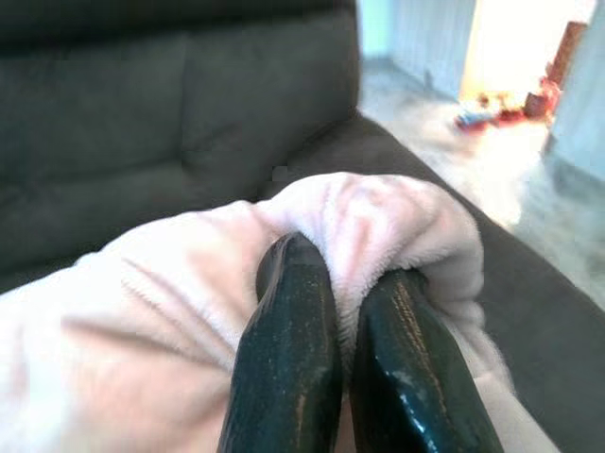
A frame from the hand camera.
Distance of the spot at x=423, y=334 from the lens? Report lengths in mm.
Looks like 60 millimetres.
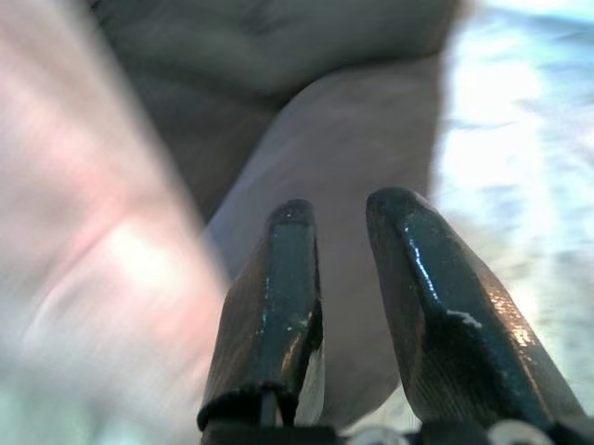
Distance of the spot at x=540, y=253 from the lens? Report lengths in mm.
Looks like 1031 millimetres.
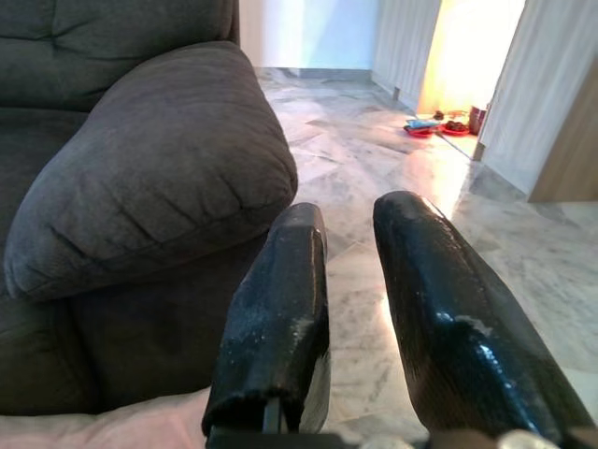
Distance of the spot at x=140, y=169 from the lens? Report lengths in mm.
Looks like 304 millimetres.
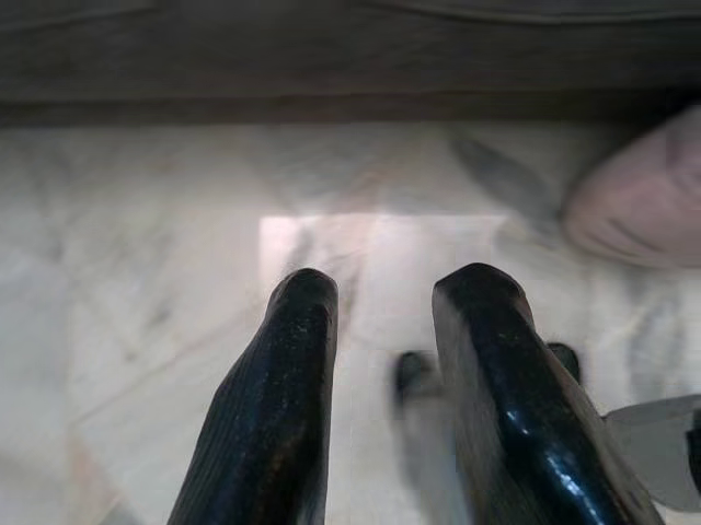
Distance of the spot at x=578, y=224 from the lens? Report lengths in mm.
Looks like 585 millimetres.
